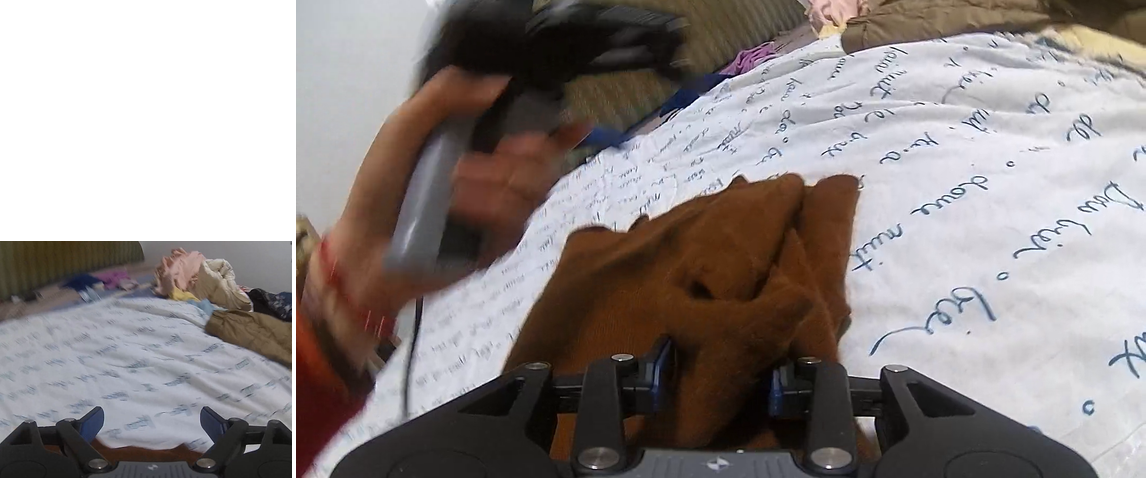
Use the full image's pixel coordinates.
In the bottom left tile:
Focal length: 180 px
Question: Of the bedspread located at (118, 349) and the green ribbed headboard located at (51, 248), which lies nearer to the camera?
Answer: the bedspread

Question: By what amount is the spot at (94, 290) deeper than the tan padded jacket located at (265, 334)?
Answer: 0.491 meters

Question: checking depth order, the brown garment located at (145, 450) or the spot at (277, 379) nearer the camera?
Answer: the brown garment located at (145, 450)

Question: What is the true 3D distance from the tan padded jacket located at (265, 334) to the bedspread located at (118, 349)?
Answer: 0.367 meters

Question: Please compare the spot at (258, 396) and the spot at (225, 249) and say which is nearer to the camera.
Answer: the spot at (258, 396)

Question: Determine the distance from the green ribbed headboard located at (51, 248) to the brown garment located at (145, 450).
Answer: 1.377 meters

